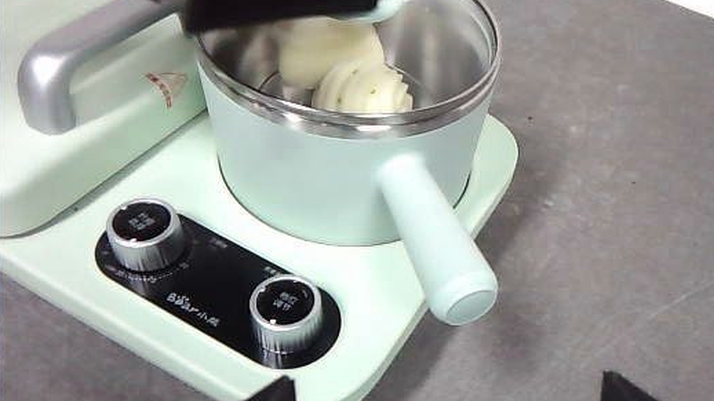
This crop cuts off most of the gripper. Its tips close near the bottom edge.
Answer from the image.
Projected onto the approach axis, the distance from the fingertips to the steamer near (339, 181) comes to 19 centimetres.
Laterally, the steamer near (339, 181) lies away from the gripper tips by 5 centimetres to the left.
